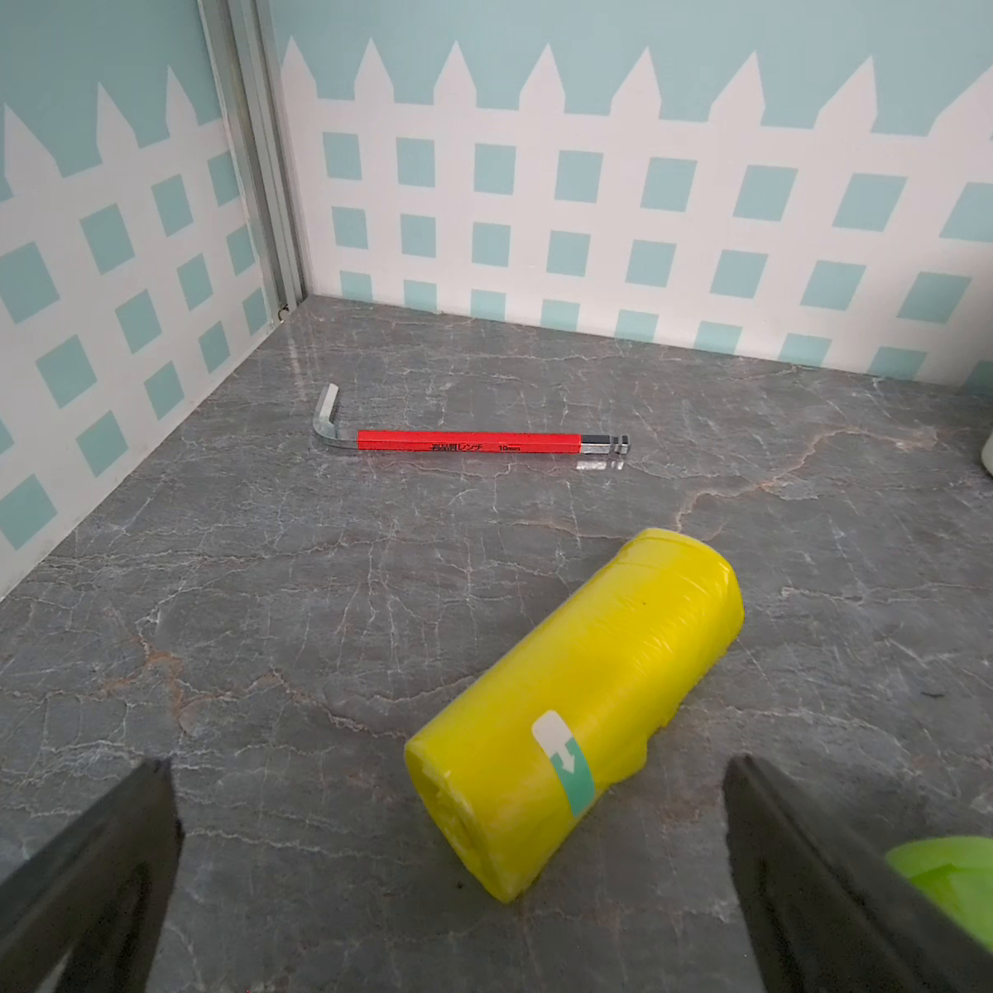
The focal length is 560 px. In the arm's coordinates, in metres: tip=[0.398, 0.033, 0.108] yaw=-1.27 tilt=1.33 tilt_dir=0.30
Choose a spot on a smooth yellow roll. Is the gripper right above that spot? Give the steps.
Smooth yellow roll: pixel (548, 729)
Where the gripper would land: (447, 951)
Offset right in the image ≈ 0.030 m
Offset up in the image ≈ 0.040 m
Image right, in the arm's axes = (cos(yaw), sin(yaw)) = (cos(-1.27), sin(-1.27)) = (0.296, -0.955)
Image up, in the arm's axes = (-sin(yaw), cos(yaw)) = (0.955, 0.296)
Move = offset right × image right + offset up × image up = 0.030 × (0.296, -0.955) + 0.040 × (0.955, 0.296) = (0.047, -0.017) m
Target = tip + move = (0.398, 0.033) + (0.047, -0.017) = (0.445, 0.016) m
Length of the move = √(0.047² + (-0.017)²) = 0.050 m
Lined up (within 0.02 m)? 0.050 ≥ 0.02, so no
